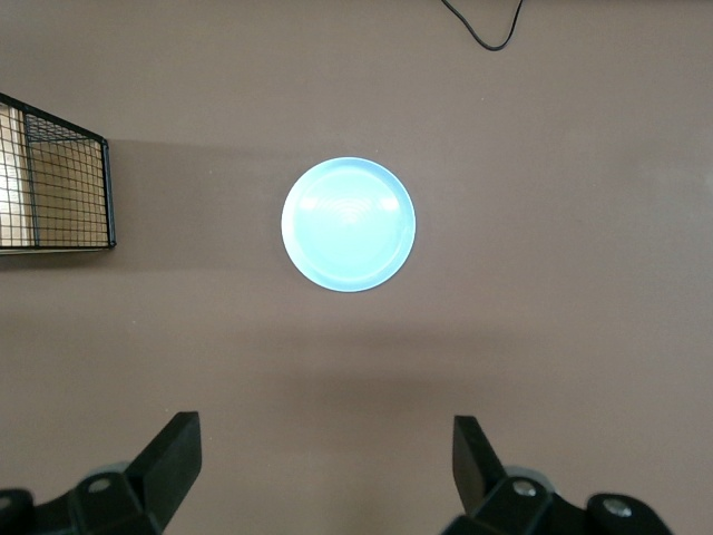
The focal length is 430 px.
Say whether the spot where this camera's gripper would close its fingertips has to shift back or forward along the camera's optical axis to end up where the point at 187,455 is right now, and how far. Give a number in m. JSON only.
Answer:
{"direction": "back", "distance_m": 0.024}

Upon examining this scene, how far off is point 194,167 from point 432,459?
545 mm

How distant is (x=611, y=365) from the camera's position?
0.618 m

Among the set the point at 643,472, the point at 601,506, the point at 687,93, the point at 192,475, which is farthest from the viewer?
the point at 643,472

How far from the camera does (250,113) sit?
603 mm

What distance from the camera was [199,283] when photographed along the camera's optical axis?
621mm

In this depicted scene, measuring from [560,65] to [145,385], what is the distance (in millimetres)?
748

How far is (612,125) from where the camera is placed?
59.5 cm

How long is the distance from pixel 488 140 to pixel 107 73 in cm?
54.3

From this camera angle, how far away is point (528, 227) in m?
0.607

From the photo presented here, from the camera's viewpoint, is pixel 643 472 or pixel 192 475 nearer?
pixel 192 475

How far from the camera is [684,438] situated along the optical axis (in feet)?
2.047

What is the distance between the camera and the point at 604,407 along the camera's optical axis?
2.043ft

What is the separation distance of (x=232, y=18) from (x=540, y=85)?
43.8 centimetres

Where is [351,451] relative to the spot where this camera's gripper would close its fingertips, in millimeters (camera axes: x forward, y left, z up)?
(469, 1, -209)

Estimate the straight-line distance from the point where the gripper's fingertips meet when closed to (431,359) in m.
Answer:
0.478

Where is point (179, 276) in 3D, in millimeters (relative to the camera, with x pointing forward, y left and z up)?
(620, 259, -11)

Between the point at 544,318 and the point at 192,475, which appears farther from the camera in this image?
the point at 544,318

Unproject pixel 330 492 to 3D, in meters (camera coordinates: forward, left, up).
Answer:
(0.638, 0.043, -0.332)

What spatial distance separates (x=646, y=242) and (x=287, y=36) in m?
0.581

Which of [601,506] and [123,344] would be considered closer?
[601,506]

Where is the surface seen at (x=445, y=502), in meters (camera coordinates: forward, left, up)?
(0.636, -0.127, -0.346)

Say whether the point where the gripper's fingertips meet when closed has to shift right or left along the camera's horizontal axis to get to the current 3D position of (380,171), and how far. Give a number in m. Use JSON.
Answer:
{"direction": "right", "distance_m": 0.040}

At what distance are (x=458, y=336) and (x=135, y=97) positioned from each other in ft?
1.868

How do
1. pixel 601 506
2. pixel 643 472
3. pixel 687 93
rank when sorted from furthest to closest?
pixel 643 472, pixel 687 93, pixel 601 506

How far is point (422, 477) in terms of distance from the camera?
24.95 inches

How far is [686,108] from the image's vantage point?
0.592 meters
